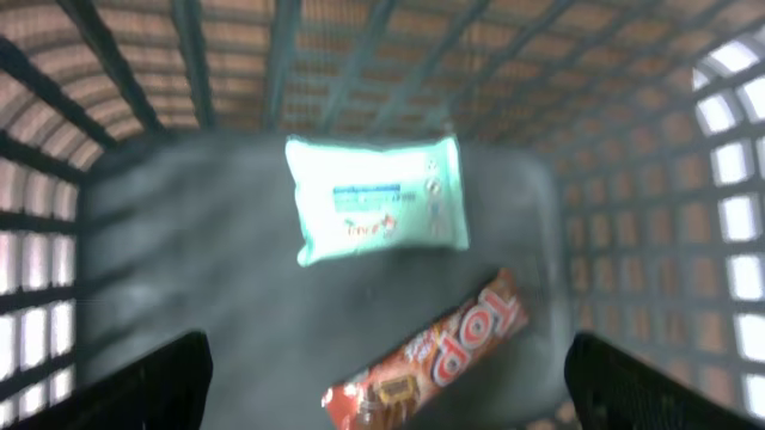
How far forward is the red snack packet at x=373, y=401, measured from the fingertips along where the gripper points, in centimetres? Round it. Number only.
11

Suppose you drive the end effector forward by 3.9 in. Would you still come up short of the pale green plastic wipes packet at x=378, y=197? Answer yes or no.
Yes

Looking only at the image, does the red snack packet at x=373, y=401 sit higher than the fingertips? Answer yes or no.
No

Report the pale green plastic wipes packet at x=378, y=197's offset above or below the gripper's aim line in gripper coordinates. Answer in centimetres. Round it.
4 down

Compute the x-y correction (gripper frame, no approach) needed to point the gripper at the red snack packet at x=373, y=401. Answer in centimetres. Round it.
1 left / 16 down

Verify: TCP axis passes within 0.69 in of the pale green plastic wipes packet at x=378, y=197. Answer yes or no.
No

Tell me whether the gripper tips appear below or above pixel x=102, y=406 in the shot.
Above

